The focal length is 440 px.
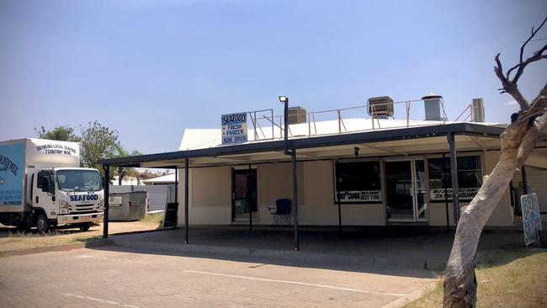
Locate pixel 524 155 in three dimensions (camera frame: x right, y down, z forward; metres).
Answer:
(2.88, 0.01, 5.06)

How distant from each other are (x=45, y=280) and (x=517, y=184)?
18.6 m

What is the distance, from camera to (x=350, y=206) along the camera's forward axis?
55.4ft

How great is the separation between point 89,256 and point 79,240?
3165 millimetres

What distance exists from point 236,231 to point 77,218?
6.51m

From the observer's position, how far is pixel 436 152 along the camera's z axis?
15.1m

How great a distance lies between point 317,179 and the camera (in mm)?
17484

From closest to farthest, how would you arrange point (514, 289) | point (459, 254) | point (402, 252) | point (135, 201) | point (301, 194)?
point (459, 254), point (514, 289), point (402, 252), point (301, 194), point (135, 201)

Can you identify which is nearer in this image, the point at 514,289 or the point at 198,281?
the point at 514,289

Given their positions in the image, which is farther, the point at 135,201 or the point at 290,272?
the point at 135,201

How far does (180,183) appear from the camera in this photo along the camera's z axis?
68.0 feet

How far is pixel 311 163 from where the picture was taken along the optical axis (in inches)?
693

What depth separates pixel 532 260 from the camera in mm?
8508

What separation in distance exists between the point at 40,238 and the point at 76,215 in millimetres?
2017

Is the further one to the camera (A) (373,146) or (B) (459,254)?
(A) (373,146)

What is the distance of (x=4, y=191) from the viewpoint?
18.8 m

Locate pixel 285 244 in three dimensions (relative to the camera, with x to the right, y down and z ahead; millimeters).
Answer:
(360, 2669, 13031)

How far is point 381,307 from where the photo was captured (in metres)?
6.32

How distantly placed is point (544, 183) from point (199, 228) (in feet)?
51.7

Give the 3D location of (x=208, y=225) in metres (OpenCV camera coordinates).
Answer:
(-2.94, 3.21, 19.94)

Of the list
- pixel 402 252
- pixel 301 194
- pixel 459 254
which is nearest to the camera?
pixel 459 254

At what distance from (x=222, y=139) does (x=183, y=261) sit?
24.7ft

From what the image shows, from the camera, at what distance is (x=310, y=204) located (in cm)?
1762
